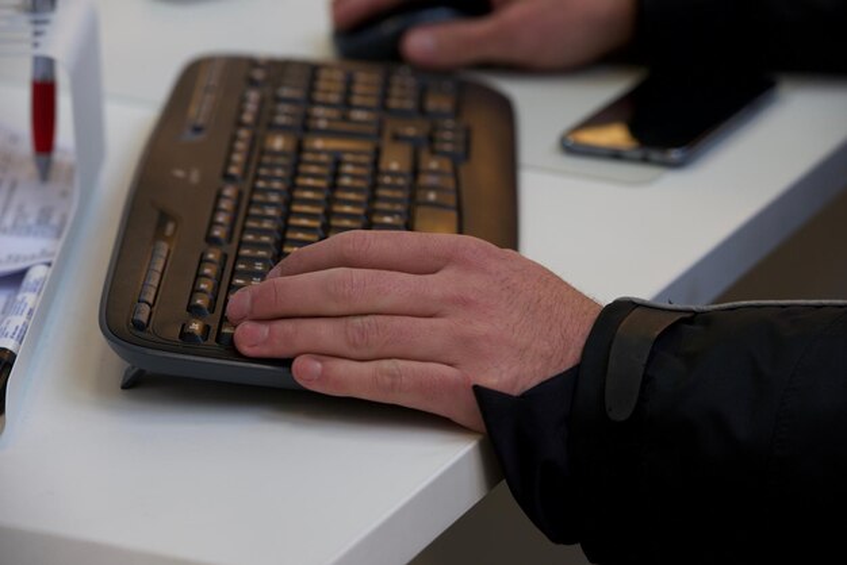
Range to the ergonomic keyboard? About 1079 mm.
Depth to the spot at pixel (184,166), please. About 1104 mm.
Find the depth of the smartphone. About 1231 mm.
